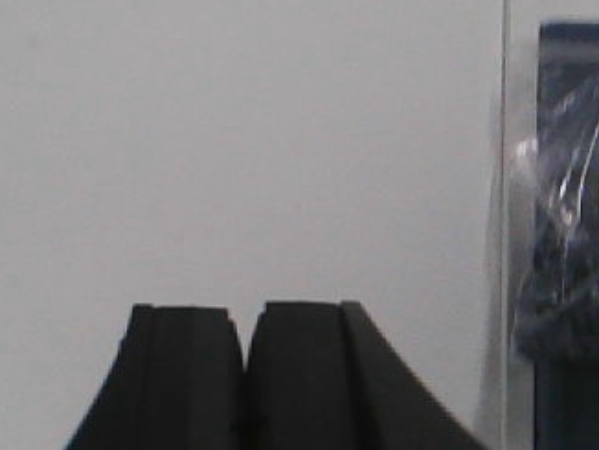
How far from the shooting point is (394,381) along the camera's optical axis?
9.8 centimetres

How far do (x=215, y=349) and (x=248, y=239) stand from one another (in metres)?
0.702

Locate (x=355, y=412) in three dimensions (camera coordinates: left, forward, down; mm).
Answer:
(-6, 95, 19)

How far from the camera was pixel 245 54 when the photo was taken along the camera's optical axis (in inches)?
30.90

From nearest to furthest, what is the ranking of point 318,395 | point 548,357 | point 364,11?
point 318,395, point 548,357, point 364,11

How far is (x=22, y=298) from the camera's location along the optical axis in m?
0.794

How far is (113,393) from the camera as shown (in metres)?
0.093

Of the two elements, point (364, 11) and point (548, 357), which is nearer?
point (548, 357)

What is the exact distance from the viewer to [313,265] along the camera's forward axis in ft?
2.648

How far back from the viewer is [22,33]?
0.770m

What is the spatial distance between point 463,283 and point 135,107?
1.067ft

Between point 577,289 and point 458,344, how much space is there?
0.134 metres

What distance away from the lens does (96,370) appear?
0.810 m

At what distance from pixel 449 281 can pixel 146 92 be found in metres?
0.312

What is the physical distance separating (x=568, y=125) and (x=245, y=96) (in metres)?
0.272

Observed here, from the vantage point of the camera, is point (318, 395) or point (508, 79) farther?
point (508, 79)

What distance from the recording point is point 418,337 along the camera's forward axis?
81.9 centimetres

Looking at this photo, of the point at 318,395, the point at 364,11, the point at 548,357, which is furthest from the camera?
the point at 364,11

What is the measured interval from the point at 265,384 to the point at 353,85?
28.04 inches

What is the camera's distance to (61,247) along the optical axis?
31.16 inches

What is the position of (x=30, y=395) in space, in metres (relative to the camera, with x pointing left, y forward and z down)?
(0.234, 0.804, 0.148)

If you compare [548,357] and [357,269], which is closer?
[548,357]

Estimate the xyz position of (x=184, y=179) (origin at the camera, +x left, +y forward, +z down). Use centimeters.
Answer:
(10.0, 79.3, -4.0)
